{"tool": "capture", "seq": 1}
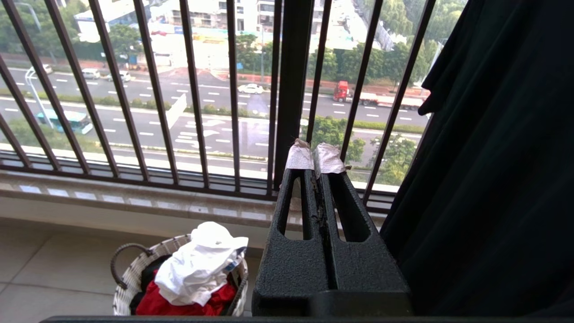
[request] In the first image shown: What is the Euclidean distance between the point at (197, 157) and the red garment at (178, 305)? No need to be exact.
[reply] Somewhere around 563 mm.
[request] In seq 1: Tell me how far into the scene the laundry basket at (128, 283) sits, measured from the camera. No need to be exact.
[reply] The laundry basket at (128, 283) sits about 895 mm away.
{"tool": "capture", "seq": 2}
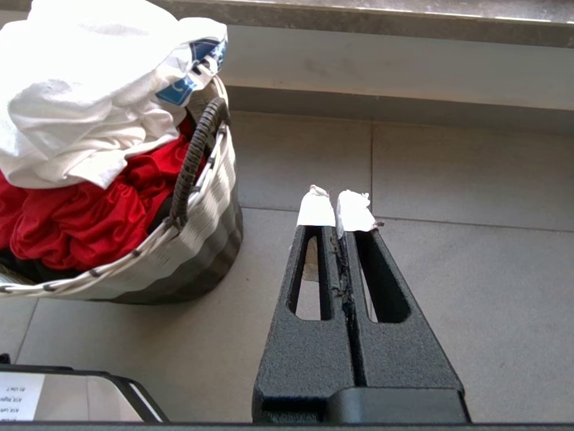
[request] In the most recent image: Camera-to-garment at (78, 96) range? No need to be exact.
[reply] Maybe 328 mm.
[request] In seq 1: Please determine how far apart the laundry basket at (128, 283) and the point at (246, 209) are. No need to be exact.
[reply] It comes to 489 mm.
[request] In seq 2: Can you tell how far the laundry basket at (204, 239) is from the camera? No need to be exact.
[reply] The camera is 505 mm from the laundry basket at (204, 239).
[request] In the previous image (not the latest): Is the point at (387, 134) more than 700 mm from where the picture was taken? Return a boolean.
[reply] true
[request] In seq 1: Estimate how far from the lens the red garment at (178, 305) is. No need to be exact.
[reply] 807 mm from the camera.
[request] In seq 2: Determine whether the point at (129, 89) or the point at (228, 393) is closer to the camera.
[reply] The closer one is the point at (129, 89).
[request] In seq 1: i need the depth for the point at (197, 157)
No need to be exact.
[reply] The depth is 1184 mm.
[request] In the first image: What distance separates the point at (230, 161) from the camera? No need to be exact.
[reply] Roughly 1163 mm.
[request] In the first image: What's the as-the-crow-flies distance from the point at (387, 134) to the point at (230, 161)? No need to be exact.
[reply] Around 596 mm, point to point.
